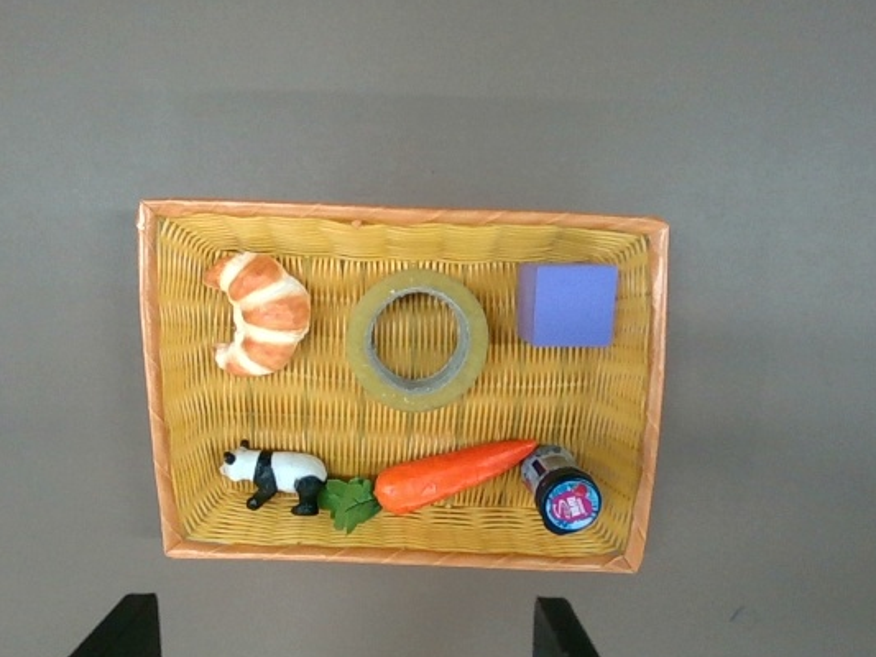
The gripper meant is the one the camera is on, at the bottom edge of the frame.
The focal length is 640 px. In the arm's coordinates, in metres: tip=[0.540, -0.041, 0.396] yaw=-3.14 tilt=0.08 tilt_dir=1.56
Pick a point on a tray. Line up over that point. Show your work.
Tray: at (398, 212)
Going straight down, the gripper lands at: (374, 400)
Offset right in the picture: about 0.022 m
Offset up in the picture: about 0.143 m
Picture right, in the arm's axes = (cos(yaw), sin(yaw)) = (cos(-3.14), sin(-3.14)) = (-1.000, -0.002)
Picture up, in the arm's axes = (-sin(yaw), cos(yaw)) = (0.002, -1.000)
Move = offset right * picture right + offset up * picture up = 0.022 * (-1.000, -0.002) + 0.143 * (0.002, -1.000) = (-0.022, -0.143) m
New position = tip + move = (0.540, -0.041) + (-0.022, -0.143) = (0.518, -0.184) m
Length of the move = sqrt((-0.022)^2 + (-0.143)^2) = 0.145 m
Lined up before moving (within 0.02 m)? 0.145 >= 0.02, so no
